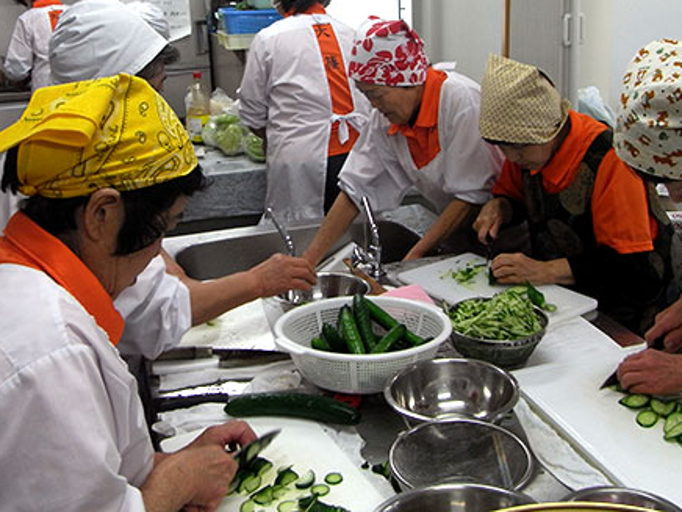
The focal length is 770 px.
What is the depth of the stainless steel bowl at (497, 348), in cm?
177.9
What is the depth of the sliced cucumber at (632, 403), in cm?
160.4
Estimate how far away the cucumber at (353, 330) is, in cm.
173.5
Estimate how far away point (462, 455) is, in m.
1.40
